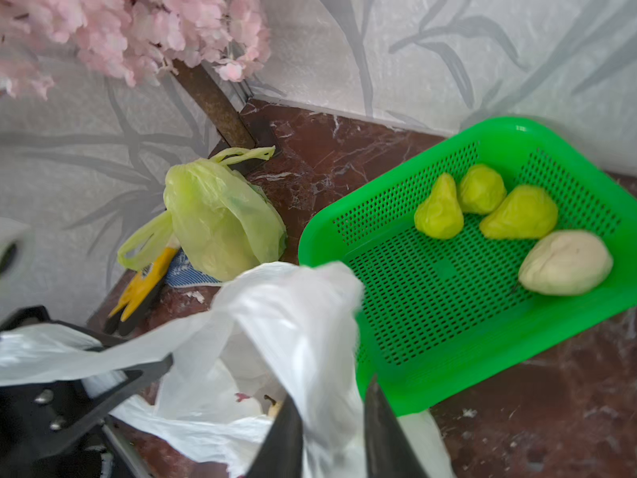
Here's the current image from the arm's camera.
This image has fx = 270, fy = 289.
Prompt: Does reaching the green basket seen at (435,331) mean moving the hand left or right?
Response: right

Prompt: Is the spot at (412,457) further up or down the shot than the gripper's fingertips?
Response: Down.

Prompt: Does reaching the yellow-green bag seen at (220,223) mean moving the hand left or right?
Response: left

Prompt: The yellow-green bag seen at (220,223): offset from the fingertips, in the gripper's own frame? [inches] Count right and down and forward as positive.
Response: [-7.0, 3.0, 12.6]

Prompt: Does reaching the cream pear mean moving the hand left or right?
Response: right

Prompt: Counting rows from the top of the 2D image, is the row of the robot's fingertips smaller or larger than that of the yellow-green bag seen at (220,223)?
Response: Larger.

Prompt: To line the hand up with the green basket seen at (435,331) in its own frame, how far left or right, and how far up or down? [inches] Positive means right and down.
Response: [5.7, 7.5]

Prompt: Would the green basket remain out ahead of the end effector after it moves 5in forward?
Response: Yep.

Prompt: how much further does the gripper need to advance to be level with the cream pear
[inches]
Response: 8.3

